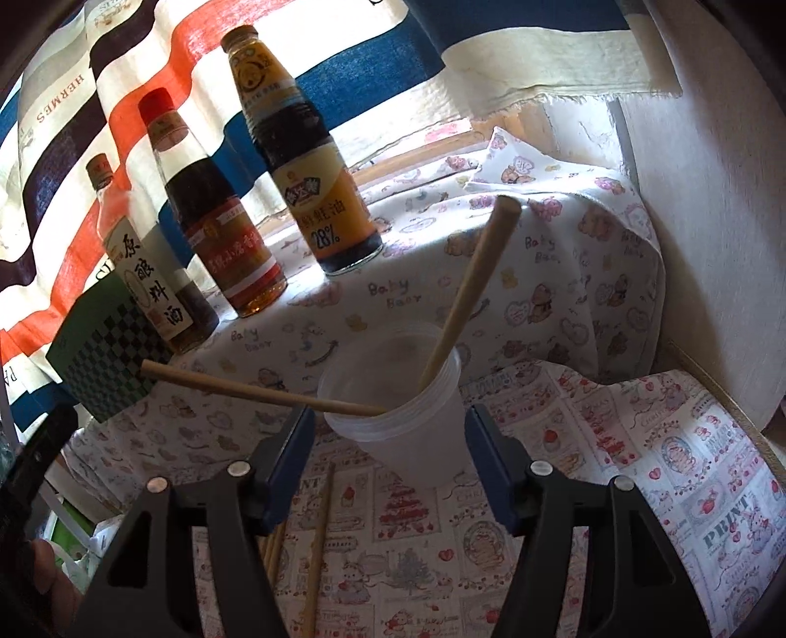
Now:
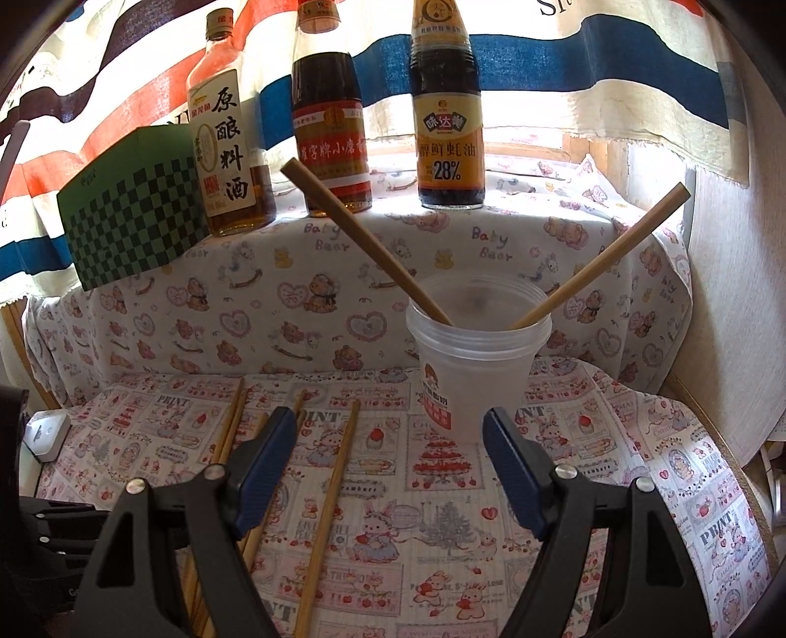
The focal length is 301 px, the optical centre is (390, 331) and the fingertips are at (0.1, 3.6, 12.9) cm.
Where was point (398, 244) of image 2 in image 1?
[309, 325]
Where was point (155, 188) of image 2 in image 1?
[113, 339]
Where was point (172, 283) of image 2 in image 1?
[161, 403]
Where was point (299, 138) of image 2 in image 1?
[199, 256]
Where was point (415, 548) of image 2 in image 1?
[382, 591]
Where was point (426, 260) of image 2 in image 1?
[341, 330]
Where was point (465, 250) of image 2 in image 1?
[371, 308]
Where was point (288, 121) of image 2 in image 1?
[186, 241]
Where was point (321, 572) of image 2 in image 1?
[316, 614]
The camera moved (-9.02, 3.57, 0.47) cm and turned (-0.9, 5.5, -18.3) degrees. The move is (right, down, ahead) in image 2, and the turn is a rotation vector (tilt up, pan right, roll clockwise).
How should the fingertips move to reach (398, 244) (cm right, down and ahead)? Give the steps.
Match in image 1: (309, 325)
Lens distortion: small
Corrected for the turn = (309, 325) rotated by (0.9, -5.5, 18.3) degrees = (284, 289)
Parallax in x = 284 − 398 = -114 px
Pixels from centre = 284 − 390 = -106 px
Depth = (focal length × move right − pixels from centre × move ahead) / parallax = (301 × (-9.02) − (-106) × 0.47) / (-114) = (-2715.02 − (-49.82)) / (-114) = -2665.2 / (-114) = 23.4 cm
Right of the camera ≈ 0.6 cm
Down from the camera ≈ -7.0 cm
Offset = (right, down, depth) − fingertips = (0.6, -7.0, 23.4) − (0.1, 3.6, 12.9) = (0.5, -10.6, 10.5) cm
Would the fingertips close on that exact spot? no
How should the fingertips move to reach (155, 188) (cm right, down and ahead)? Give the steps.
Match in image 1: (113, 339)
Lens distortion: too large to triangulate
Depth by eye ≈ 17.7 cm
Right of the camera ≈ -20.1 cm
Down from the camera ≈ -12.3 cm
Offset = (right, down, depth) − fingertips = (-20.1, -12.3, 17.7) − (0.1, 3.6, 12.9) = (-20.2, -15.9, 4.8) cm
Would the fingertips close on that exact spot? no
